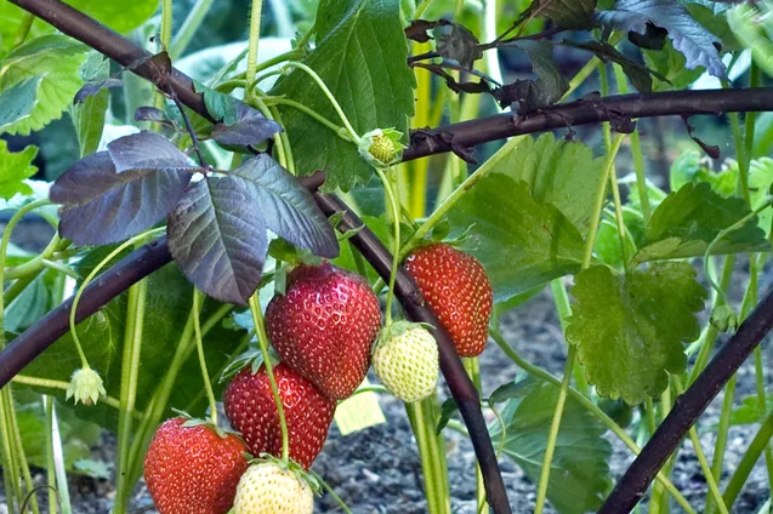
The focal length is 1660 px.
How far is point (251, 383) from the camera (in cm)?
53.5
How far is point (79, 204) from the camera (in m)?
0.460
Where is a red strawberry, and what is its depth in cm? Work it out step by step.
Location: (325, 326)
Edges: (308, 266), (344, 398)
Size in the image = √((344 - 308)² + (398 - 266)²) = 137 px
Real size ≈ 4.2 cm
Depth = focal length × real size / size in the image = 1660 × 4.2 / 137 = 50.9 cm
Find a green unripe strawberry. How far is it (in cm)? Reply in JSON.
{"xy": [272, 506], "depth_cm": 49.8}
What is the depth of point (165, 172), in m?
0.464
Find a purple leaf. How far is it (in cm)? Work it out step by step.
Location: (114, 199)
Edges: (50, 199), (187, 184)
Size in the image = √((187 - 50)² + (199 - 184)²) = 138 px
Real size ≈ 3.8 cm
Depth = focal length × real size / size in the image = 1660 × 3.8 / 138 = 45.7 cm
